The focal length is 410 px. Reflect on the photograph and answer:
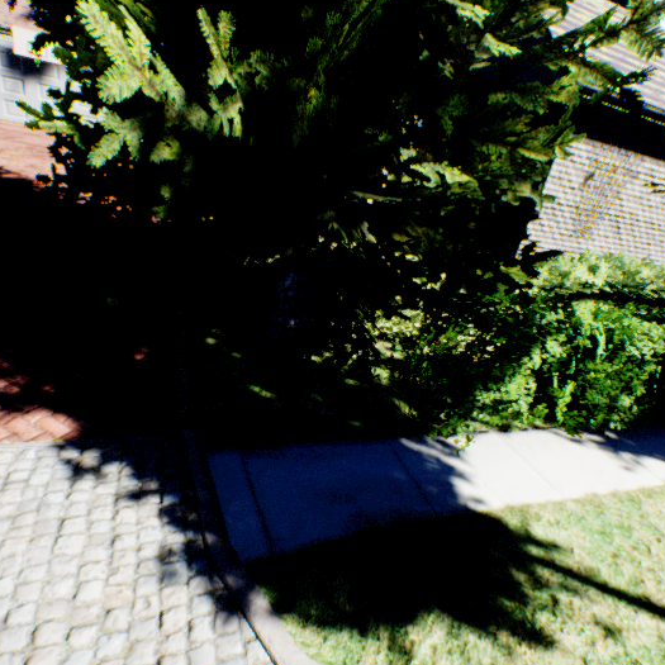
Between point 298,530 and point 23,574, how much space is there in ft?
6.42

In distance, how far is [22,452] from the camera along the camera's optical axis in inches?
140

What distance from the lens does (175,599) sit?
267 centimetres

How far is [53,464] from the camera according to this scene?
11.5ft

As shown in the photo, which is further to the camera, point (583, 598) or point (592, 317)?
point (592, 317)

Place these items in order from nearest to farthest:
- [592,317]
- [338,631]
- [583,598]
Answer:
[338,631]
[583,598]
[592,317]

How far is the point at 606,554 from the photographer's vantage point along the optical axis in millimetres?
3875

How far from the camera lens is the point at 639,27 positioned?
3.09m

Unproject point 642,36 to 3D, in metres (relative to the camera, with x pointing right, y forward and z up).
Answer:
(2.21, 3.09, 2.11)

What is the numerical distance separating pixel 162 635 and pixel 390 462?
2.64 metres

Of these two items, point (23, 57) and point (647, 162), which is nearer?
point (647, 162)

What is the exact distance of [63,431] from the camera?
389 cm

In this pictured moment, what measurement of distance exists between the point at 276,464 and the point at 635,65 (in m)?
10.9

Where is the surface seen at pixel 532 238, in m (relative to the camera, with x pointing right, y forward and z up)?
(4.34, 9.12, 2.01)

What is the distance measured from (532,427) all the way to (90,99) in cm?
701

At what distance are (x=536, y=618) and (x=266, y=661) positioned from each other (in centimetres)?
209

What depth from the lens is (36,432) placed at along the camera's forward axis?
3802 mm

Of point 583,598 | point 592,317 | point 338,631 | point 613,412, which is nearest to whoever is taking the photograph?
point 338,631

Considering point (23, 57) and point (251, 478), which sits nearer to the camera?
point (251, 478)

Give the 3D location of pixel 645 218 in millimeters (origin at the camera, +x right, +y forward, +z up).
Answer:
(7366, 10022, 2656)

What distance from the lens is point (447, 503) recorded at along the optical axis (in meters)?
4.03

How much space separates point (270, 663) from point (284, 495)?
1340 mm

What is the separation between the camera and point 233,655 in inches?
96.5
